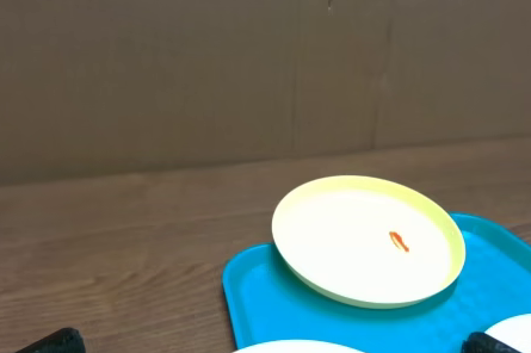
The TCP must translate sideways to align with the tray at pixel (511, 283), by 22.3 centimetres right.
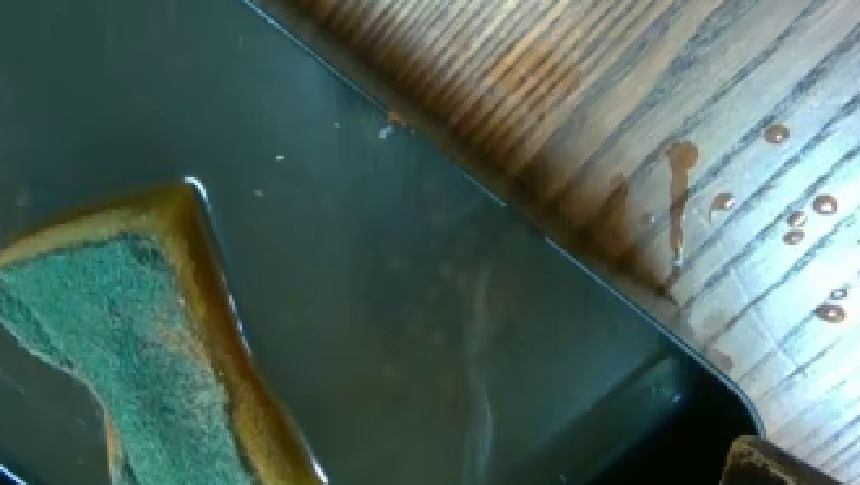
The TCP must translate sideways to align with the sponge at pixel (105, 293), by 5.9 centimetres left.
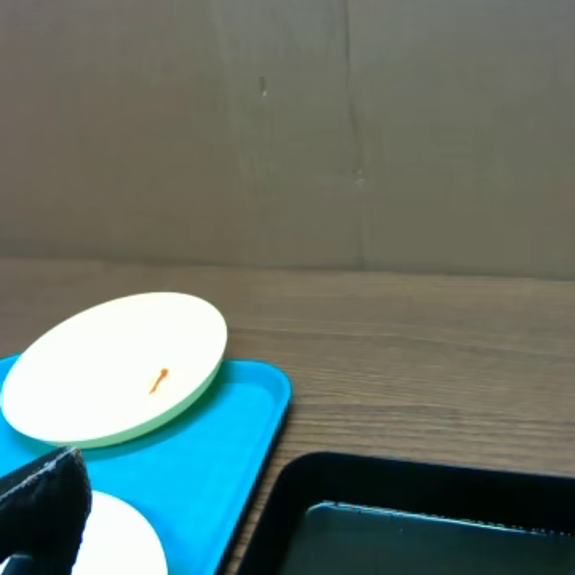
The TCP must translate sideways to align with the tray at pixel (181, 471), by 10.7 centimetres left.
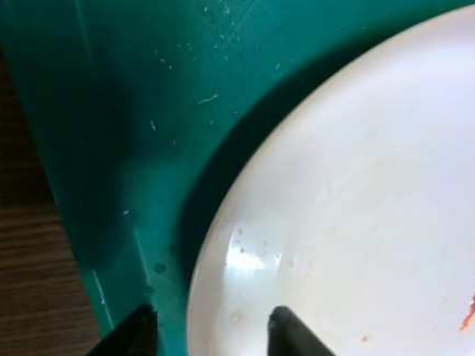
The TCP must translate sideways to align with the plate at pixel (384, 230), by 6.3 centimetres right.
